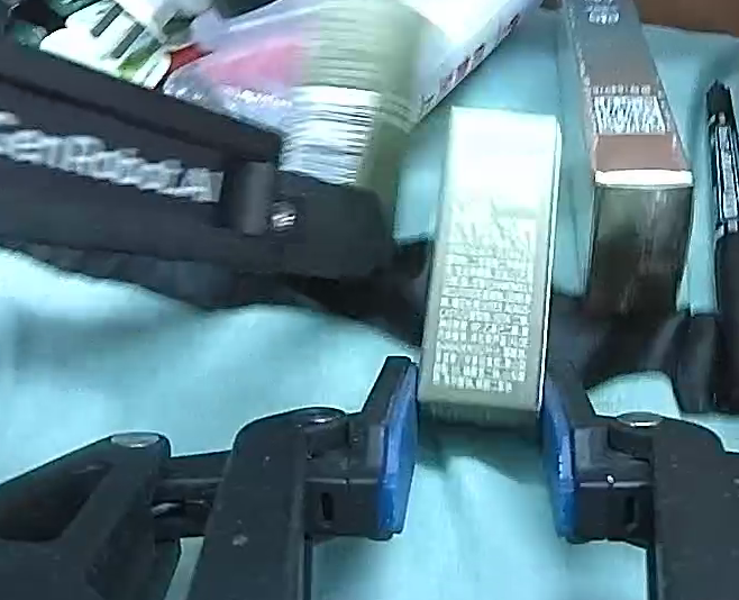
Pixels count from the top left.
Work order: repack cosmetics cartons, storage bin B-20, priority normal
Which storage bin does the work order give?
B-20

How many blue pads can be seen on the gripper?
Two

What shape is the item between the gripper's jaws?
A long rectangular box

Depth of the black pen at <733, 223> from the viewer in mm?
198 mm

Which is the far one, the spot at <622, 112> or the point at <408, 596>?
the spot at <622, 112>

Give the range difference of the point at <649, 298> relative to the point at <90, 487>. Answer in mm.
96 mm

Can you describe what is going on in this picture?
A black gripper is reaching toward a pale carton covered in small print, which sits between its jaws. Around it on a light blue-green cloth are another carton, a black pen-like item and some packaging. A black arm with white lettering comes in from the left.

